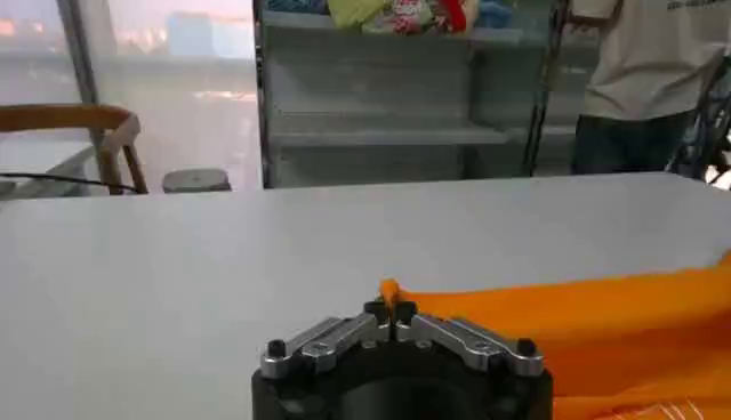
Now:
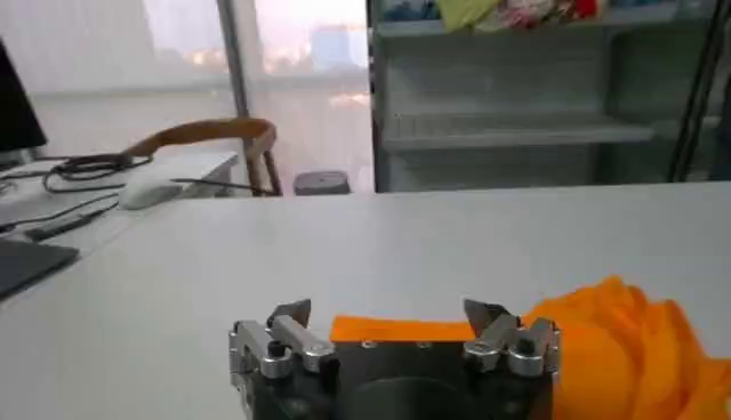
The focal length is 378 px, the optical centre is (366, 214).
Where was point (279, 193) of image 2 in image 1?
[144, 191]
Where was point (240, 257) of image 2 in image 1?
[127, 267]
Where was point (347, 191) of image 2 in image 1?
[229, 188]
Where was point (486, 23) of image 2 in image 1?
[372, 24]
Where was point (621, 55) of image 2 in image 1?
[481, 69]
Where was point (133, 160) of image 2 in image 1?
out of view
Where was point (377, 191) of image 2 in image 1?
[266, 187]
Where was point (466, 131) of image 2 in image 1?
[353, 130]
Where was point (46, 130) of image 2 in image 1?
out of view
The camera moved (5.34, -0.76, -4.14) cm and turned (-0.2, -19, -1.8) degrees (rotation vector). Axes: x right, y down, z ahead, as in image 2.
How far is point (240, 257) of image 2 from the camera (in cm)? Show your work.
Match in image 1: (127, 267)
Lens distortion: small
Without the rotation = (127, 267) rotated by (0.2, 19, 1.8) degrees = (275, 254)
Parallax in x = 275 - 240 = 35 px
Pixels from centre = 275 - 366 = -91 px
Depth = (focal length * move right - pixels from centre * move ahead) / parallax = (378 * 5.34 - (-91) * (-4.14)) / 35 = (2018.52 - 376.74) / 35 = 1641.78 / 35 = 46.9 cm
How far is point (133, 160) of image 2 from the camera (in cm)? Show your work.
Match in image 1: out of view, so can't triangulate
Estimated depth ≈ 95.6 cm
